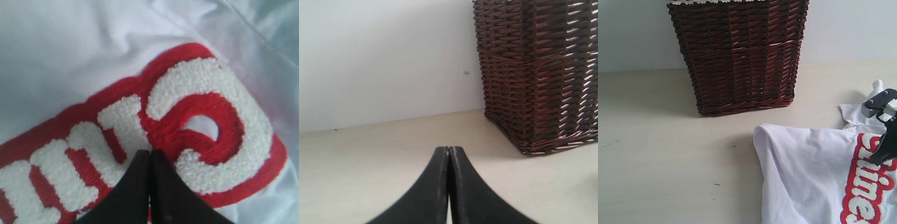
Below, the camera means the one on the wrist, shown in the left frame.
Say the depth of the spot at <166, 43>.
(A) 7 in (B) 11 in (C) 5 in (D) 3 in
C
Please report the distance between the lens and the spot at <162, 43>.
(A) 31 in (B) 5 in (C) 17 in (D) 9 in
B
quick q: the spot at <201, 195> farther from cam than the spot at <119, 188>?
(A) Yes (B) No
A
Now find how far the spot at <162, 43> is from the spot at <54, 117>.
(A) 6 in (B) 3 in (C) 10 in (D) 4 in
B
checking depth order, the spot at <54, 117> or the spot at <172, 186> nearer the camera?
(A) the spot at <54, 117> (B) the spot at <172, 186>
B
